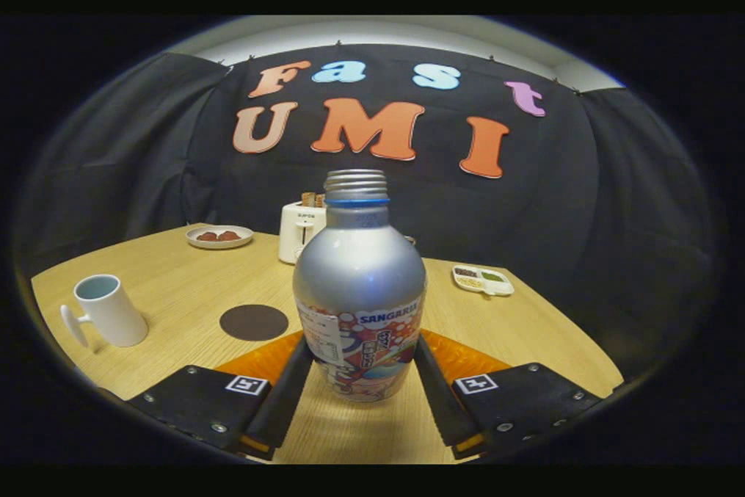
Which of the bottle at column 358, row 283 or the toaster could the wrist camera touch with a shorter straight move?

the bottle

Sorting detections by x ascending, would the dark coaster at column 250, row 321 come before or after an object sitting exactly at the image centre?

before

